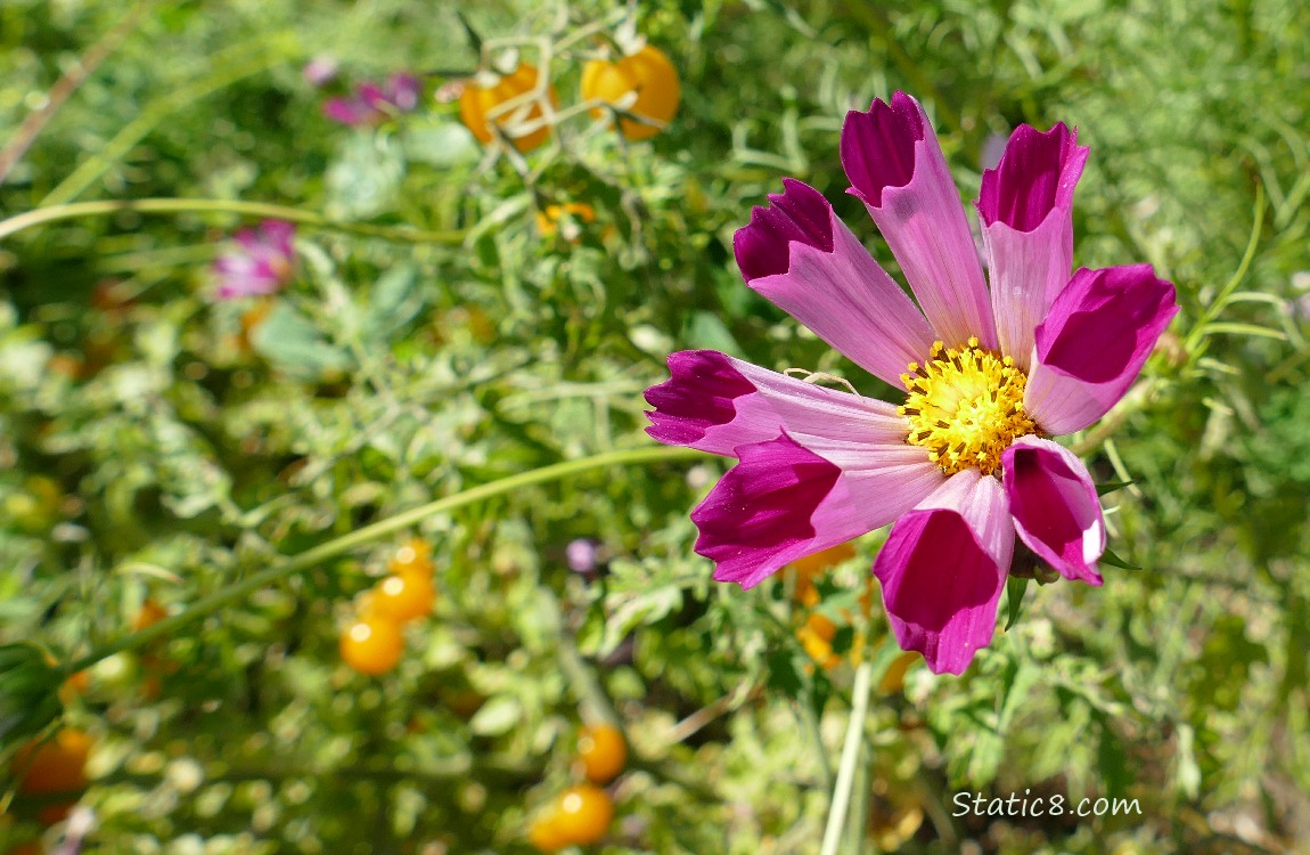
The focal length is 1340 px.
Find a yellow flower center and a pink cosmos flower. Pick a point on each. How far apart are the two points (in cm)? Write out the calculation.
Yellow flower center: pixel (966, 407), depth ~ 18.3 cm
Pink cosmos flower: pixel (941, 375), depth ~ 18.9 cm
Offset across the image ~ 0.5 cm
Depth offset = 18.9 - 18.3 = 0.6 cm
Total distance = sqrt(offset across the image**2 + depth offset**2) = sqrt(0.5**2 + 0.6**2) = 0.8 cm
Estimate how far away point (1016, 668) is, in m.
0.215
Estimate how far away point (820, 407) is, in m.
0.185
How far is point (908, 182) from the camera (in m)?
0.180
